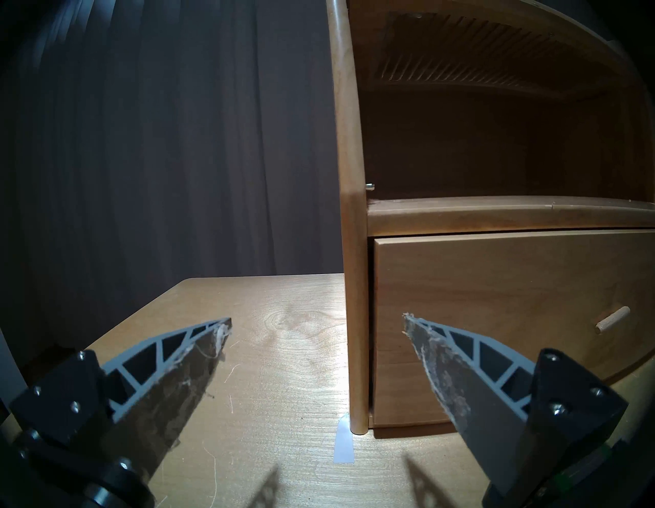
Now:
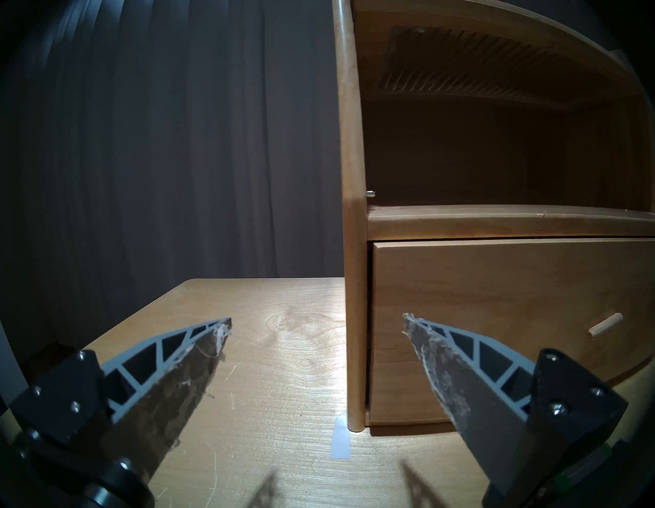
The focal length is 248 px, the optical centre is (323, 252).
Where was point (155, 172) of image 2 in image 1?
[149, 171]
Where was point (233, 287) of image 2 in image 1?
[230, 286]
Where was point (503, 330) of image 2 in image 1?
[510, 327]
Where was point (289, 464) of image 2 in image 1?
[291, 470]
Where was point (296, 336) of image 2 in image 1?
[296, 335]
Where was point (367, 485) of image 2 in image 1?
[371, 490]
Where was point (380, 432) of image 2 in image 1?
[384, 434]
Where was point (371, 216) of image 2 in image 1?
[370, 211]
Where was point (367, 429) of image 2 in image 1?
[370, 432]
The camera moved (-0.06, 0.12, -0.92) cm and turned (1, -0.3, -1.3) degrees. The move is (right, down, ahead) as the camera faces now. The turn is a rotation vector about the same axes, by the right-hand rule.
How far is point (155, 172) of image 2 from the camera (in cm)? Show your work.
Match in image 1: (149, 171)
Lens distortion: too large to triangulate
Depth by eye ≈ 100.0 cm
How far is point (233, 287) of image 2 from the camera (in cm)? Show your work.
Match in image 1: (230, 286)
Lens distortion: small
Corrected for the turn = (230, 286) rotated by (-1, 0.3, 1.3) degrees = (230, 288)
Shift in x = 230 − 233 = -3 px, too small to triangulate
Depth by eye ≈ 49.8 cm
